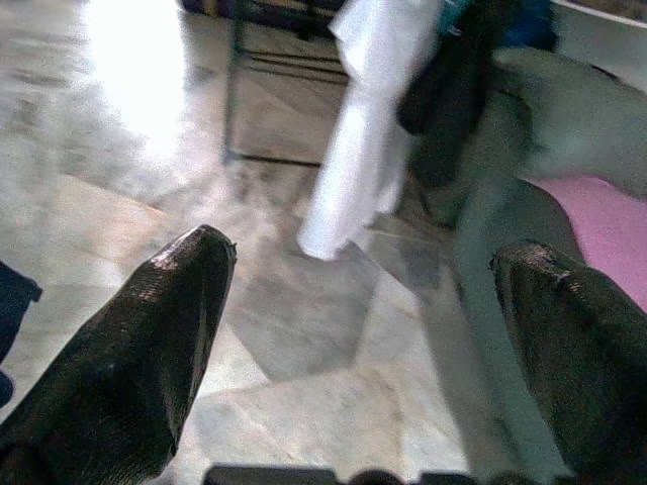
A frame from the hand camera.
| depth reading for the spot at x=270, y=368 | 86.7 centimeters. |
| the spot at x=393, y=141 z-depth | 97.0 centimeters. |
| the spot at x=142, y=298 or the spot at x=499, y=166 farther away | The spot at x=499, y=166. |
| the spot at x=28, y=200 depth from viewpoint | 104.3 centimeters. |
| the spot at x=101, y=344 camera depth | 5.9 centimeters. |
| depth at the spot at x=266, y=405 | 81.2 centimeters. |
